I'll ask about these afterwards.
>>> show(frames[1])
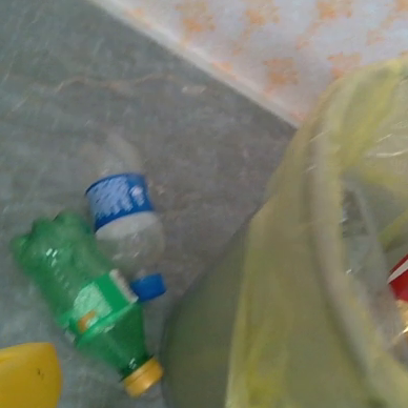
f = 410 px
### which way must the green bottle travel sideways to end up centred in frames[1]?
Right

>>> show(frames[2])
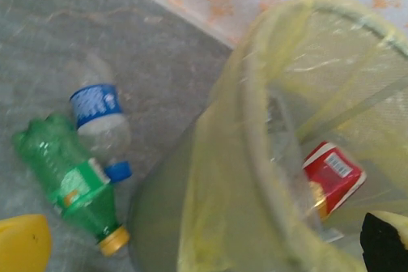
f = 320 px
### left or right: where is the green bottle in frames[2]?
Left

